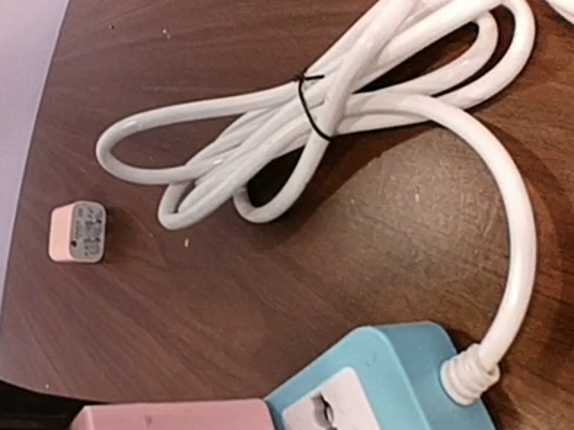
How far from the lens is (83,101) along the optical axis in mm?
406

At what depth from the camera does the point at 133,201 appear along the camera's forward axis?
0.31 meters

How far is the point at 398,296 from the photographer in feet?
0.55

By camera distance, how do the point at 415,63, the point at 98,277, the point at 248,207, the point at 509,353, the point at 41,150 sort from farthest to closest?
the point at 41,150
the point at 98,277
the point at 248,207
the point at 415,63
the point at 509,353

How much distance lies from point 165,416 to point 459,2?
0.15m

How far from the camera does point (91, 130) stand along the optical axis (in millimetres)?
380

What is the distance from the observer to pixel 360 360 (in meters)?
0.13

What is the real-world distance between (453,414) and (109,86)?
345mm

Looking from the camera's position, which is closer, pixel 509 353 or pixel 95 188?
pixel 509 353

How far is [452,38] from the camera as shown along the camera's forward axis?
0.17 meters

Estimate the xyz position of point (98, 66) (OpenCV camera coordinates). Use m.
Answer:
(-0.160, -0.130, 0.393)

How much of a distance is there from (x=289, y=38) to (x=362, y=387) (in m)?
0.17

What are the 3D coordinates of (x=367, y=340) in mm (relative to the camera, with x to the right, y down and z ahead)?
(22, 33, 127)

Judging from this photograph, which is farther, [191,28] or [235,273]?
[191,28]

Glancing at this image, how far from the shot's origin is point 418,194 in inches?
6.63

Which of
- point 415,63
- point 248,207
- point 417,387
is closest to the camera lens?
point 417,387

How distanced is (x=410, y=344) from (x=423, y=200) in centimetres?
5.9

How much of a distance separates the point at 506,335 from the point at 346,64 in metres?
0.10

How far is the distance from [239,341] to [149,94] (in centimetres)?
18.3

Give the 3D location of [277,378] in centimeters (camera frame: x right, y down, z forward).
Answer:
(-0.3, 6.9, 20.1)

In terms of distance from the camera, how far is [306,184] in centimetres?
19.3

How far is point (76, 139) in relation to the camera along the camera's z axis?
405mm

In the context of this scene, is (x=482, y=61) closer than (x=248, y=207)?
Yes
